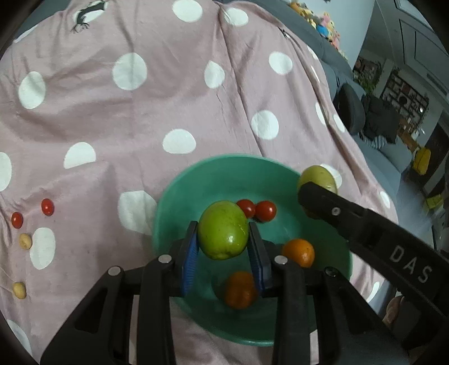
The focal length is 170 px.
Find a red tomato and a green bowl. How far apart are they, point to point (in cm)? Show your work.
Red tomato: at (265, 209), depth ≈ 22.7 cm
Green bowl: at (233, 178), depth ≈ 22.1 cm
Difference in the image plane ≈ 6.2 cm
Depth difference = 22.7 − 22.1 = 0.6 cm
Distance = √(difference in the image plane² + depth difference²) = √(6.2² + 0.6²) = 6.2 cm
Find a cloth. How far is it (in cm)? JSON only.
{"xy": [116, 95], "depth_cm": 23.1}
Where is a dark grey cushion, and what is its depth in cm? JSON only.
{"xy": [348, 104], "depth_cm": 65.9}
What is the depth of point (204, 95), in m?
0.356
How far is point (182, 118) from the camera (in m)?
0.340
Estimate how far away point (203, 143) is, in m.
0.345
